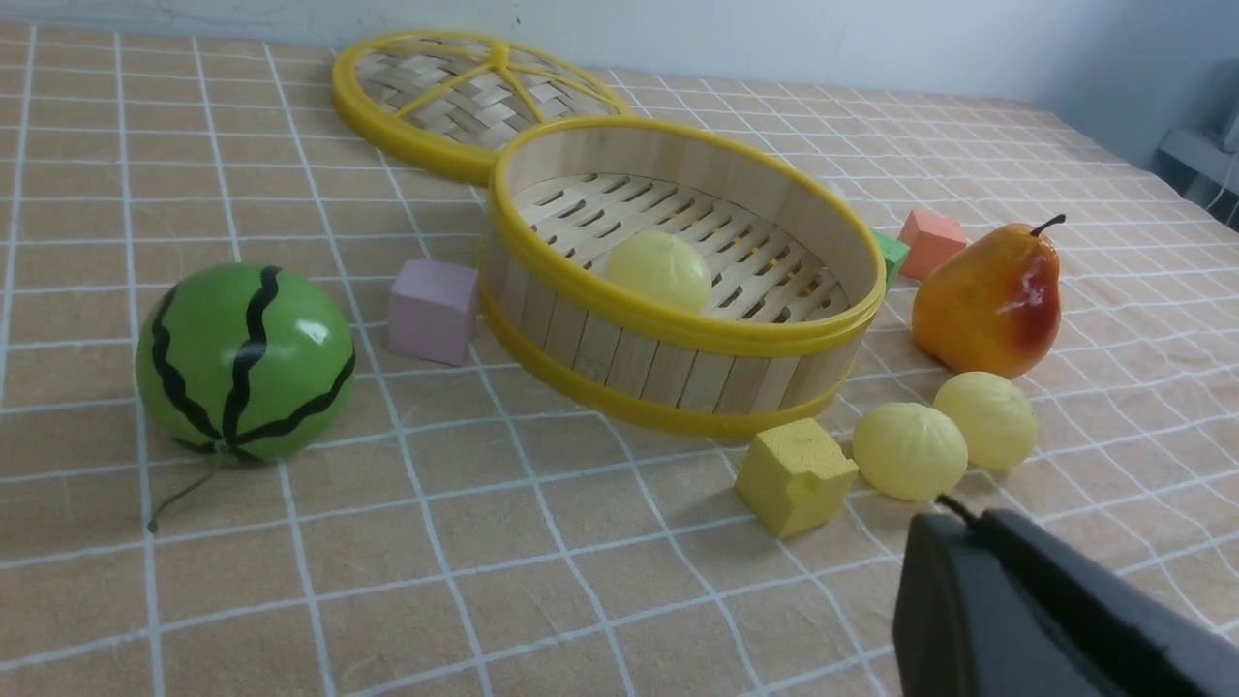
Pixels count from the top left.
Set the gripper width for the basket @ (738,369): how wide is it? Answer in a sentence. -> The true width of the basket @ (738,369) is 7.5 inches.
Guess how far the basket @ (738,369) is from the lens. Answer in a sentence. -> In this image, the depth of the basket @ (738,369) is roughly 16.1 inches.
